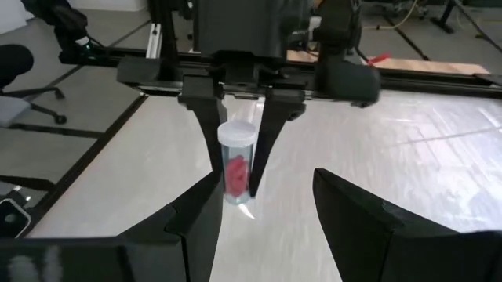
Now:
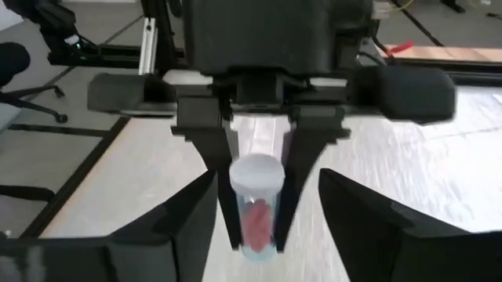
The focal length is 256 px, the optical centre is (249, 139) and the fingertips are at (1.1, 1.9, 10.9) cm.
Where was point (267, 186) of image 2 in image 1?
[244, 139]
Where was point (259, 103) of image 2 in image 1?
[241, 82]
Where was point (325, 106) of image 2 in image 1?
[291, 89]
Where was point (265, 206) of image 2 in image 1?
[243, 161]
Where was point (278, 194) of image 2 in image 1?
[252, 149]
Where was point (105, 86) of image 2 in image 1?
[131, 64]
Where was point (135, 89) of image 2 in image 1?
[154, 67]
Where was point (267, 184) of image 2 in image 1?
[244, 138]
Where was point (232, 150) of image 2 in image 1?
[221, 118]
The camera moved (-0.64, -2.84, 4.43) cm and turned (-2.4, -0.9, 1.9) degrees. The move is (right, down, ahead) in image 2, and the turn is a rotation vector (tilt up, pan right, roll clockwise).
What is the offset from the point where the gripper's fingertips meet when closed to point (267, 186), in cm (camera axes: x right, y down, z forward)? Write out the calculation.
Same point in image 1: (244, 139)
Lens distortion: small
Corrected for the turn = (244, 139) rotated by (2.4, 0.9, -1.9) degrees = (248, 128)
Parallax in y = 128 - 186 = -58 px
Pixels from centre = 128 - 139 = -11 px
Depth = (focal length * move down - pixels from centre * move ahead) / parallax = (256 * (-2.84) - (-11) * 4.43) / (-58) = (-727.04 - (-48.73)) / (-58) = -678.31 / (-58) = 11.7 cm
Right of the camera = (x - centre x) * depth / focal length = (267 - 249) * 11.7 / 256 = 0.8 cm
Down from the camera = (y - centre y) * depth / focal length = (186 - 139) * 11.7 / 256 = 2.1 cm
Offset = (right, down, depth) - fingertips = (0.8, 2.1, 11.7) - (1.1, 1.9, 10.9) = (-0.3, 0.2, 0.8) cm
Between the fingers? maybe
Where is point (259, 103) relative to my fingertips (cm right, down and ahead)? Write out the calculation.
Same point in image 1: (241, 82)
Lens distortion: small
Corrected for the turn = (241, 82) rotated by (2.4, 0.9, -1.9) degrees = (243, 71)
Parallax in y = 71 - 103 = -32 px
Pixels from centre = 71 - 139 = -68 px
Depth = (focal length * move down - pixels from centre * move ahead) / parallax = (256 * (-2.84) - (-68) * 4.43) / (-32) = (-727.04 - (-301.24)) / (-32) = -425.8 / (-32) = 13.3 cm
Right of the camera = (x - centre x) * depth / focal length = (259 - 249) * 13.3 / 256 = 0.5 cm
Down from the camera = (y - centre y) * depth / focal length = (103 - 139) * 13.3 / 256 = -1.9 cm
Offset = (right, down, depth) - fingertips = (0.5, -1.9, 13.3) - (1.1, 1.9, 10.9) = (-0.6, -3.8, 2.4) cm
Between the fingers? no
